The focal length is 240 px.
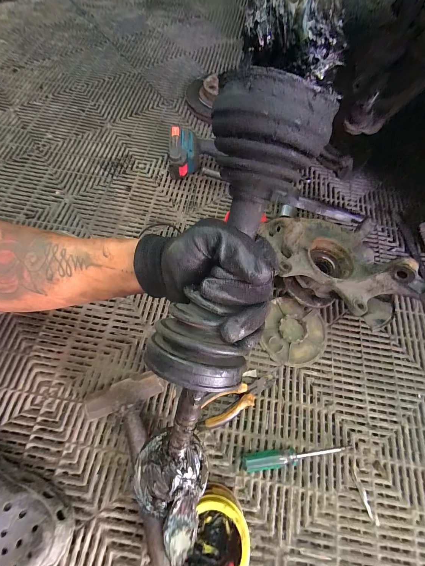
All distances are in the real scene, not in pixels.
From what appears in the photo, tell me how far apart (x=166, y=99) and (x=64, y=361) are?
0.776 m

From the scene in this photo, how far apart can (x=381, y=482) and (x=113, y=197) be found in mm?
776

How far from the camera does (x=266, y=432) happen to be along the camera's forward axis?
42.0 centimetres

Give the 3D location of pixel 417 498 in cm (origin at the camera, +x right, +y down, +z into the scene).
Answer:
(33.0, 34.7, 38.0)

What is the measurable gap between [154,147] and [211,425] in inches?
26.78

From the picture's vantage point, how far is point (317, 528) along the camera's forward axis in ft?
1.203

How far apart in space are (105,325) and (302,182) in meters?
0.585

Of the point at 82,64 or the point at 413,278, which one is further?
the point at 82,64

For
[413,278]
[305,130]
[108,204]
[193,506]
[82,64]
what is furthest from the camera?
[82,64]

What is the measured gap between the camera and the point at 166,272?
0.699ft

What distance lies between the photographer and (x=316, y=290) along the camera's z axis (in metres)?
0.437

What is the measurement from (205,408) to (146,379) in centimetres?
11.8

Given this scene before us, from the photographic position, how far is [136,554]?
1.170 ft

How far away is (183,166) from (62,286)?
0.452 m

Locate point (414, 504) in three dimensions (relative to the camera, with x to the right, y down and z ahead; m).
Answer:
(0.322, 0.352, 0.376)

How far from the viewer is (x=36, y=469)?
394mm

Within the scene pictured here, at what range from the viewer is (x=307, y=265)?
1.367 feet

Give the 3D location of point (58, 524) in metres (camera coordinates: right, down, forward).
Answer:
(-0.210, 0.331, 0.338)

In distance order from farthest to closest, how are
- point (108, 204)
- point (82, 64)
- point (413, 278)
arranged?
point (82, 64), point (108, 204), point (413, 278)

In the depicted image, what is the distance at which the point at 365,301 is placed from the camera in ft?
1.319

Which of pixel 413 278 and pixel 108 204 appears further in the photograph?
pixel 108 204

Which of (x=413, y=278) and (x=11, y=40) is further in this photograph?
(x=11, y=40)

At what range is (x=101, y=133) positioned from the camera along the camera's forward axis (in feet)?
2.242
